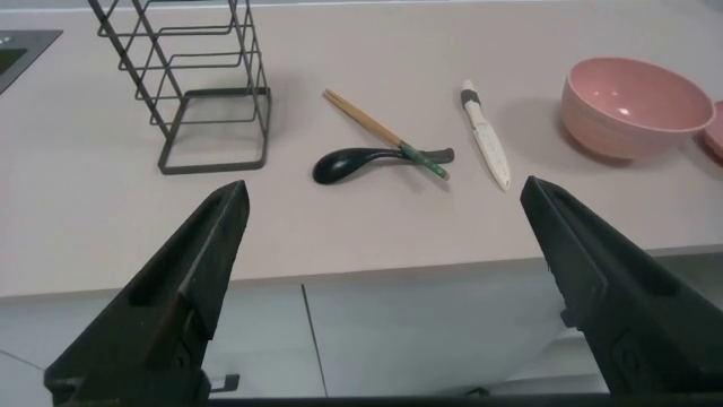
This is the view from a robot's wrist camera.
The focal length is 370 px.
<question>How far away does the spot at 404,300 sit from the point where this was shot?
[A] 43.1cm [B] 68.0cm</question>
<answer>A</answer>
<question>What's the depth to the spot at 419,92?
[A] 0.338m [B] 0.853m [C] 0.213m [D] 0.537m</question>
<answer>D</answer>
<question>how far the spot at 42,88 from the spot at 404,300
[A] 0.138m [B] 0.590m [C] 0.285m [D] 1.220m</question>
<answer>B</answer>
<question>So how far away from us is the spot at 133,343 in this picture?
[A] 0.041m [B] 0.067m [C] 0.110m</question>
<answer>B</answer>
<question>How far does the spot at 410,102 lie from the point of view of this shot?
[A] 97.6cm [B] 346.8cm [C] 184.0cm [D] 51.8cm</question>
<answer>D</answer>
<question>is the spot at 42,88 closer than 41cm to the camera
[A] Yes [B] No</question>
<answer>B</answer>
